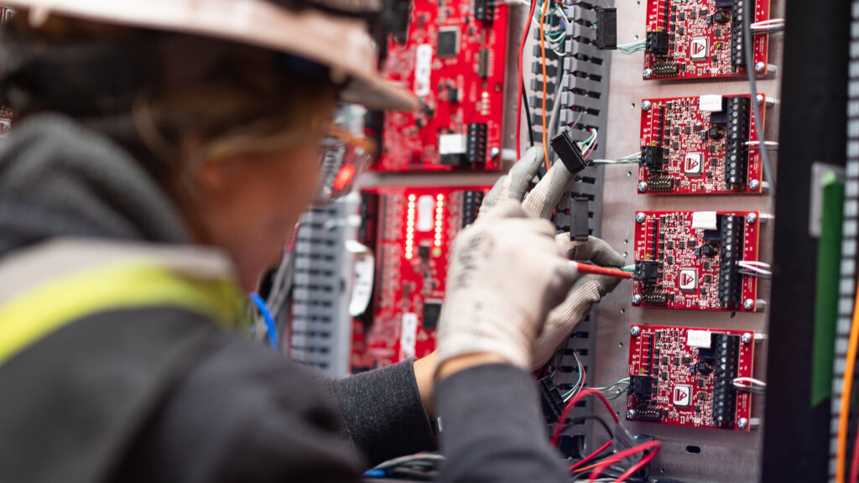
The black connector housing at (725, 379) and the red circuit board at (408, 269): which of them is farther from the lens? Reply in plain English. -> Checking the black connector housing at (725, 379) against the red circuit board at (408, 269), the farther from the camera turns out to be the red circuit board.
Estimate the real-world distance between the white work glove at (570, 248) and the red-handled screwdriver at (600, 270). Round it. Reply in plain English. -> Going straight from the white work glove at (570, 248) to the red-handled screwdriver at (600, 270) covers 2 inches.
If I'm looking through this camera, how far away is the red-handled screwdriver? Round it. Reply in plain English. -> The depth of the red-handled screwdriver is 40 inches.
